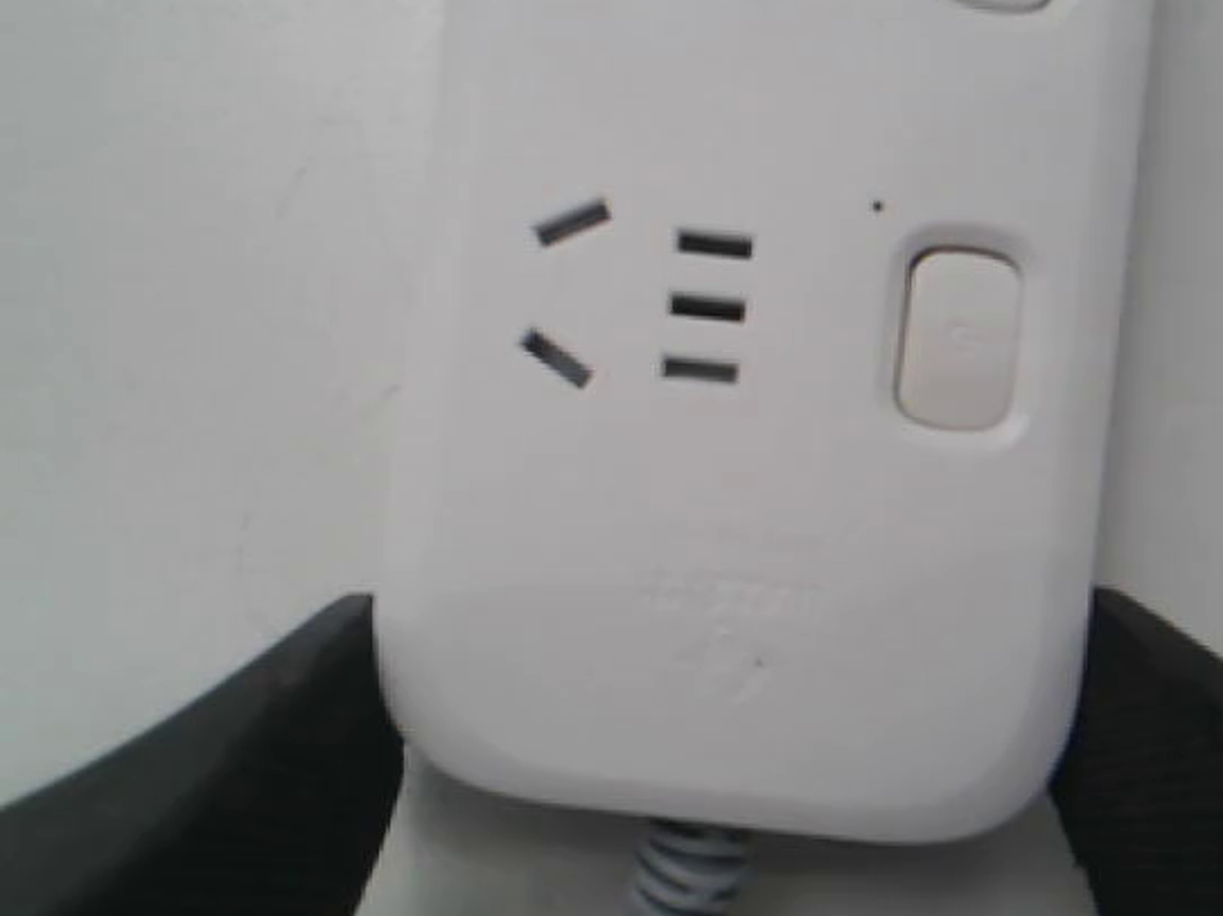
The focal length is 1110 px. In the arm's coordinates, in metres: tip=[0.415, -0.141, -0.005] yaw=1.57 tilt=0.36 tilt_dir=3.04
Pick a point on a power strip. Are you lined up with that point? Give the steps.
Power strip: pixel (754, 420)
Where the gripper would land: (733, 717)
Error right in the image: about 0.001 m
Error up in the image: about 0.032 m
Image right, in the arm's axes = (cos(yaw), sin(yaw)) = (cos(1.57), sin(1.57)) = (0.001, 1.000)
Image up, in the arm's axes = (-sin(yaw), cos(yaw)) = (-1.000, 0.001)
Move = error right * image right + error up * image up = 0.001 * (0.001, 1.000) + 0.032 * (-1.000, 0.001) = (-0.032, 0.001) m
Target = tip + move = (0.415, -0.141) + (-0.032, 0.001) = (0.383, -0.140) m
Length of the move = sqrt((-0.032)^2 + 0.001^2) = 0.032 m
Lined up (within 0.02 m)? 0.032 >= 0.02, so no
